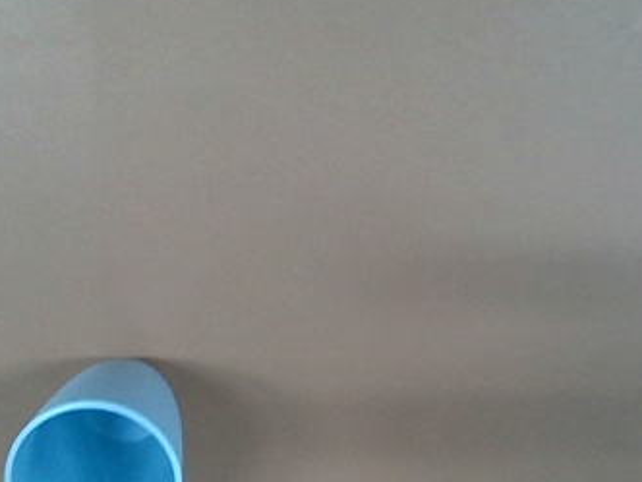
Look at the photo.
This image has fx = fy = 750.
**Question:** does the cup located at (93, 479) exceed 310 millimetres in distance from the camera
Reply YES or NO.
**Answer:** YES.

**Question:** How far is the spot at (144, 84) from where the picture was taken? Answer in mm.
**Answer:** Roughly 391 millimetres.

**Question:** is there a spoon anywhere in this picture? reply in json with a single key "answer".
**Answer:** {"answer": "no"}

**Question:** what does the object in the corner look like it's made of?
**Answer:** it looks like it's made of plastic.

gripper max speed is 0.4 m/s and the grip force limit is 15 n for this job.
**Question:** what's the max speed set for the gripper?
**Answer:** the gripper's max speed is set to 0.4 m/s.

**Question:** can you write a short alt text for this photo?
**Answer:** a blue cup in the bottom left corner of a plain, greyish-brown surface.

